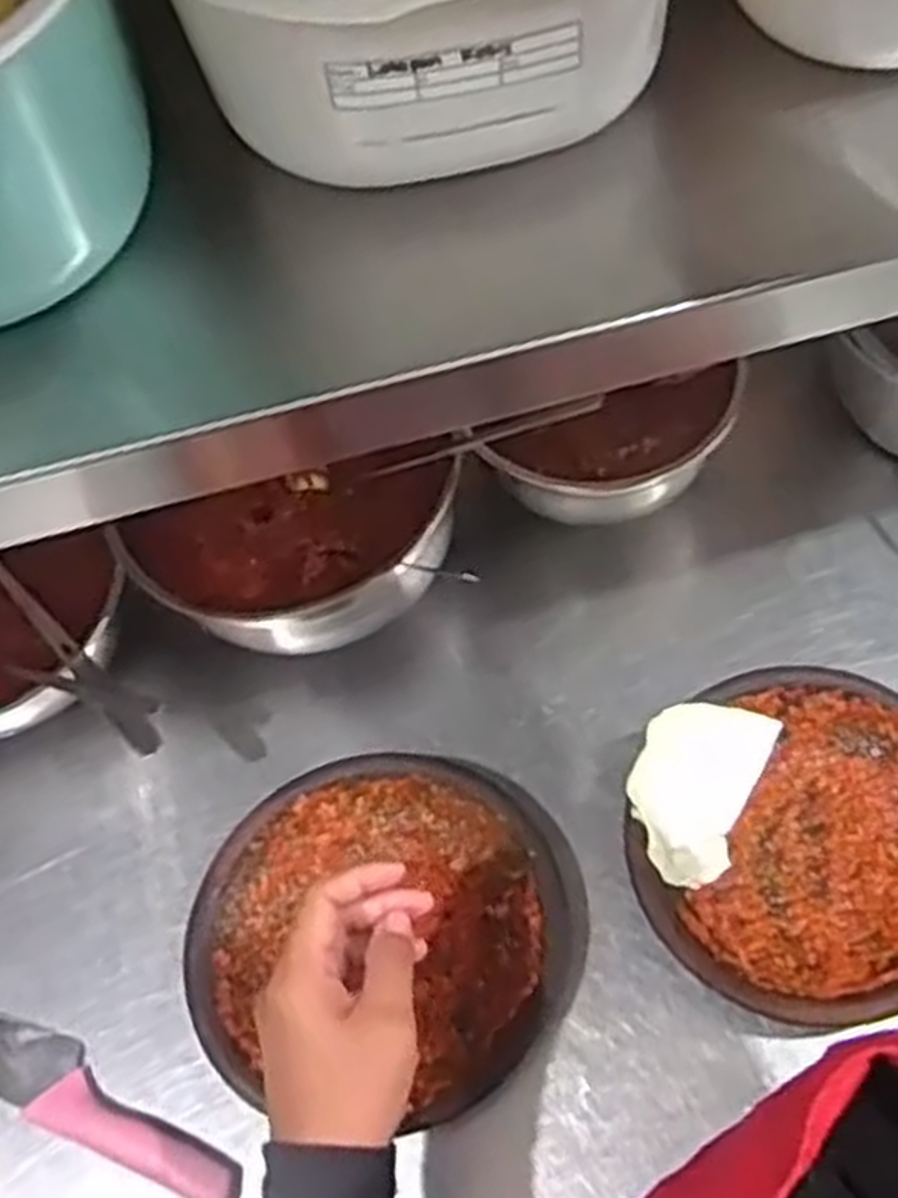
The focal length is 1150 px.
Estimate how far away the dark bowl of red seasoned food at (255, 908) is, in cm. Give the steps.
Edges: (182, 952), (572, 952)
Physical span ~ 21.6 cm
Span in the image = 572 - 182 = 390 px
Distance = focal length * physical span / span in the image = 1150 * 21.6 / 390 = 63.7 cm
